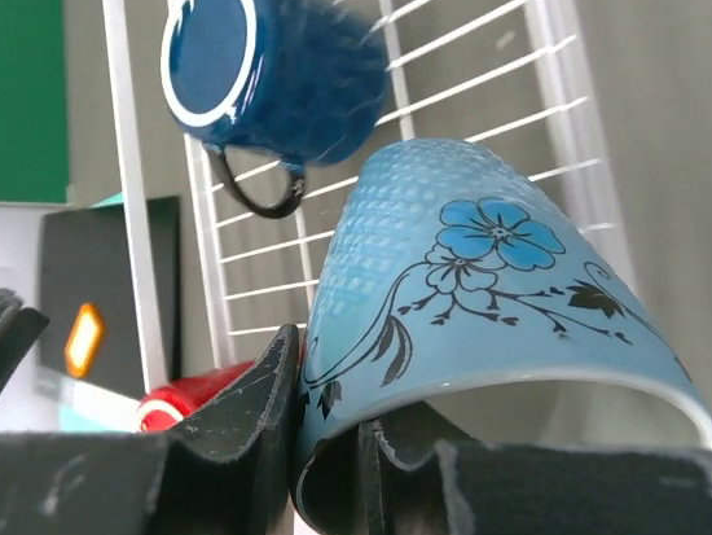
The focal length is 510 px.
How much distance separates the camera from point <367, 373>? No need to be exact. Answer: approx. 9 centimetres
How much distance separates the camera from point <466, 40>? No need to be exact. Answer: approx. 29 centimetres
How much distance separates the camera from point <269, 413>? No need to be exact. Answer: approx. 8 centimetres
How much distance separates the camera from point <234, 294>? No need to be exact. Answer: approx. 42 centimetres
How much distance separates the camera from point <259, 92>? No need to be exact. Answer: approx. 22 centimetres
How much distance separates the camera from point <18, 329>? No need to be exact. Answer: approx. 26 centimetres
Between point <367, 373> and point <234, 294>, how far is it? No need to be exact. Answer: approx. 35 centimetres
Quick check: how far is point <18, 329> from point <330, 48>? No need to be exact. Answer: approx. 21 centimetres
